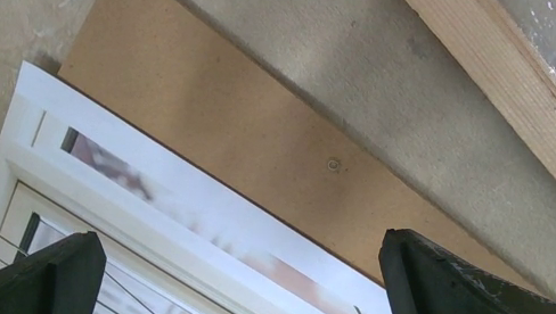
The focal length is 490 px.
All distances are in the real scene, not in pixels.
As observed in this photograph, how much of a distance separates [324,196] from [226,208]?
0.041 meters

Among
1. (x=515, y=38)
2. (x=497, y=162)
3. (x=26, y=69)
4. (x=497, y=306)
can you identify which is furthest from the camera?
(x=26, y=69)

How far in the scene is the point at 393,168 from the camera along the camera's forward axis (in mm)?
182

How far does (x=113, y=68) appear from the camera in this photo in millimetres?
187

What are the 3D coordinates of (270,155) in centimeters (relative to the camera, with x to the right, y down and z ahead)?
(-0.3, -0.1, 18.7)

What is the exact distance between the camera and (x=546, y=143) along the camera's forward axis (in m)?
0.148

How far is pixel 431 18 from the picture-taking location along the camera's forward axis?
142 mm

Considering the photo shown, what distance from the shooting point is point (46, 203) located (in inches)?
8.63

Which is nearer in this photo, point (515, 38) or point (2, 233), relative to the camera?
point (515, 38)

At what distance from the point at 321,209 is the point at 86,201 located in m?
0.104

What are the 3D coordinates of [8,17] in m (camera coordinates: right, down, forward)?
(-0.108, -0.056, 0.192)

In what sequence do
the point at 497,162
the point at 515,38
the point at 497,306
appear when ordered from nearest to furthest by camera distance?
the point at 497,306 < the point at 515,38 < the point at 497,162

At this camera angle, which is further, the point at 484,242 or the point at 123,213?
the point at 123,213

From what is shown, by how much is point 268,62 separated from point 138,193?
80 millimetres

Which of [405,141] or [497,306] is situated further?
[405,141]

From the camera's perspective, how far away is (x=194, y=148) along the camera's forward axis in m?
0.193

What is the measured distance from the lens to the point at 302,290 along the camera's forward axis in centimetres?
20.7

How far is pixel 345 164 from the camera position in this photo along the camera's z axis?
0.182 m

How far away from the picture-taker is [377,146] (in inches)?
7.09

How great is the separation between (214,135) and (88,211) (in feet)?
0.240

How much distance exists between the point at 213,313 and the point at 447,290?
0.463 feet

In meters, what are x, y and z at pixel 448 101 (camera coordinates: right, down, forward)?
(0.058, -0.019, 0.168)

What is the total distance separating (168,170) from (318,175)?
0.201 ft
